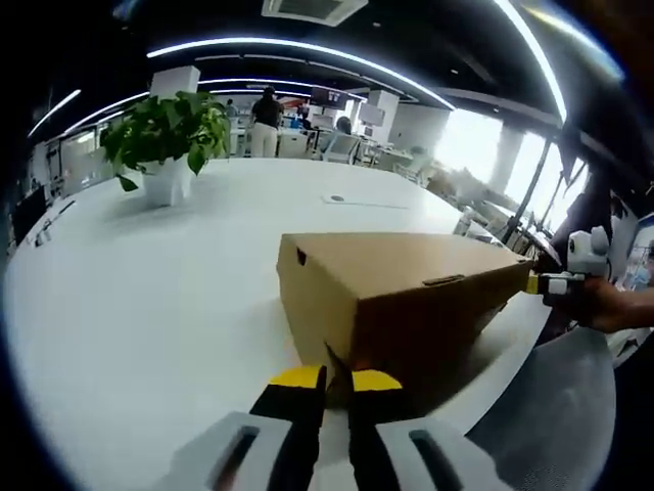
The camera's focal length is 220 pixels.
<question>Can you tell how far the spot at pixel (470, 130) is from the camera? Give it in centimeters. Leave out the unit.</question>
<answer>314.7</answer>
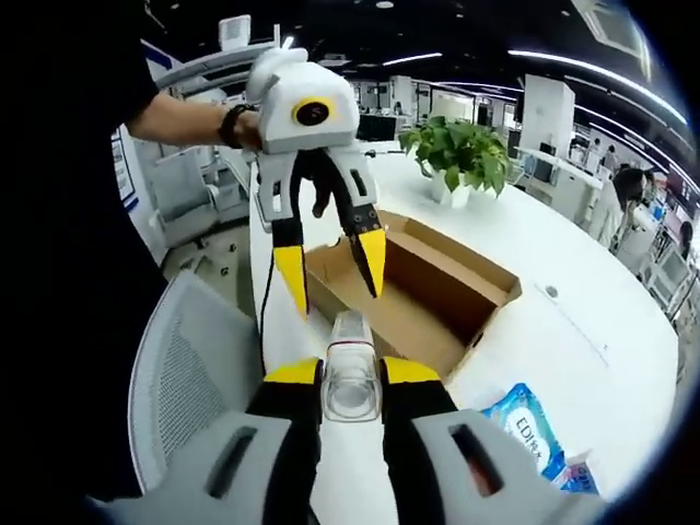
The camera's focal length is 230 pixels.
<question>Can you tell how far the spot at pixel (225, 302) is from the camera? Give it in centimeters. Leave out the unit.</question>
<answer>33.6</answer>
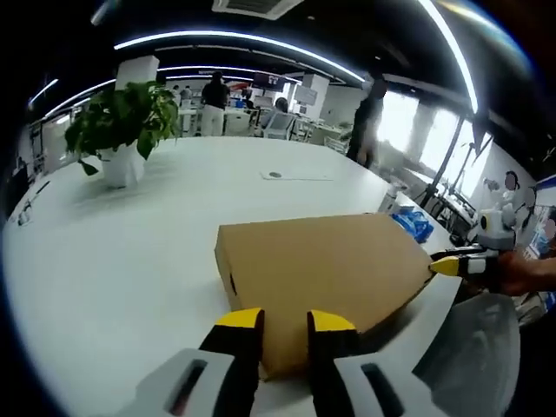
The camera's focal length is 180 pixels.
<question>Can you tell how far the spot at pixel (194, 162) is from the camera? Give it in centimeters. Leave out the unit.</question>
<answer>53.7</answer>
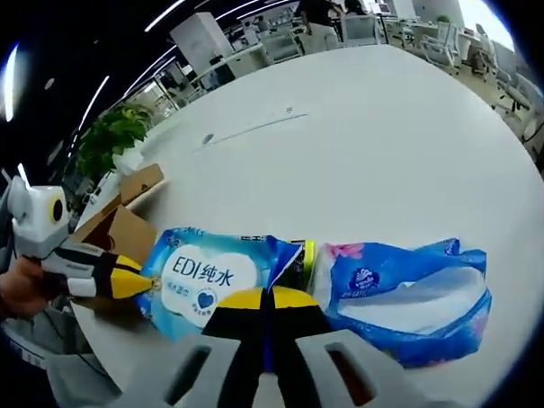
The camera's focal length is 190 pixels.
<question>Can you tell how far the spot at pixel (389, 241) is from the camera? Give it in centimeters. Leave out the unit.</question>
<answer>14.6</answer>
